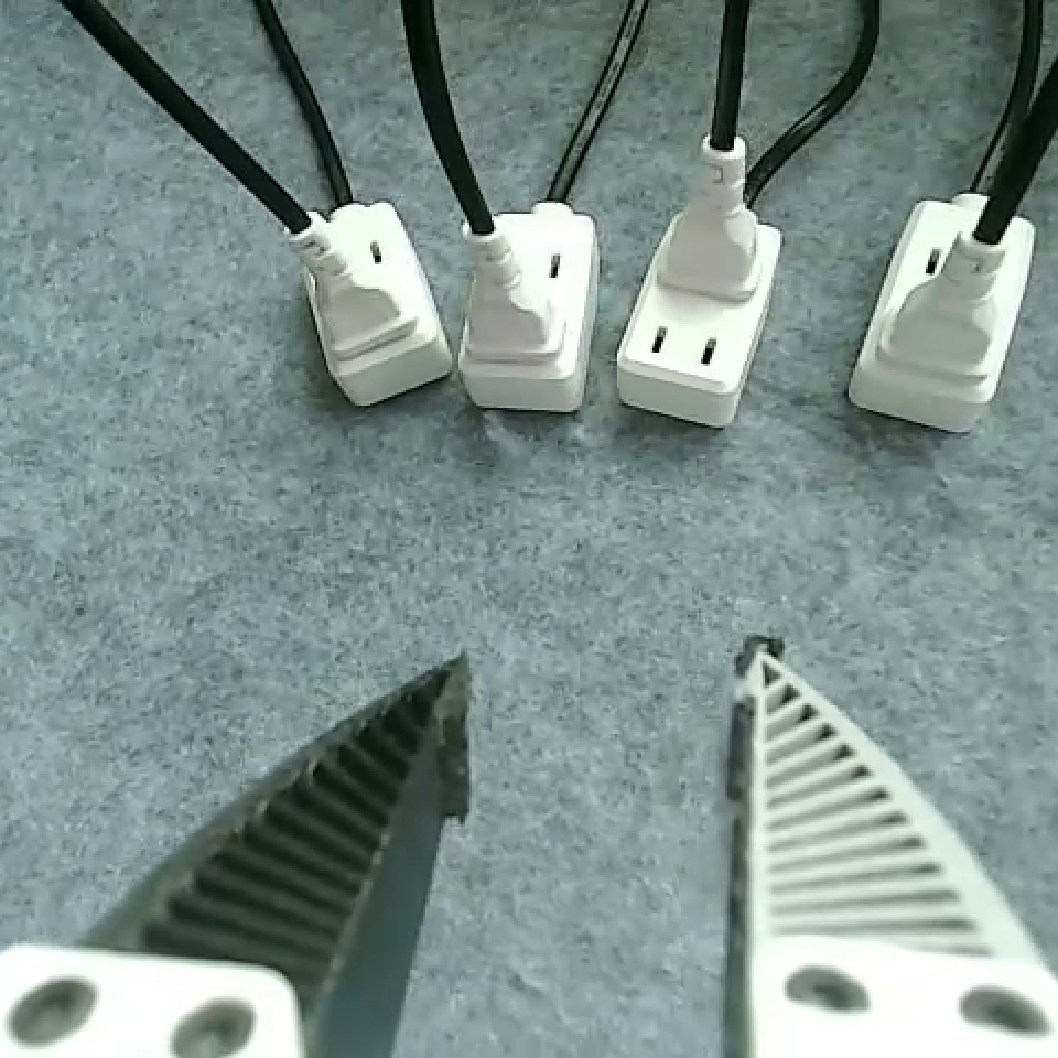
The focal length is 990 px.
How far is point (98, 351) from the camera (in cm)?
29.2
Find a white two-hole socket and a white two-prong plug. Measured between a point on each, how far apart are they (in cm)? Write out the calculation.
White two-hole socket: at (552, 241), depth ≈ 25.0 cm
White two-prong plug: at (935, 351), depth ≈ 21.1 cm
Gap across the image ≈ 8.7 cm
Depth gap = 25.0 - 21.1 = 3.9 cm
Total distance = sqrt(gap across the image^2 + depth gap^2) = sqrt(8.7^2 + 3.9^2) = 9.5 cm
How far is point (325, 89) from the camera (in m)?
0.306
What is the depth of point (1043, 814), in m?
0.205
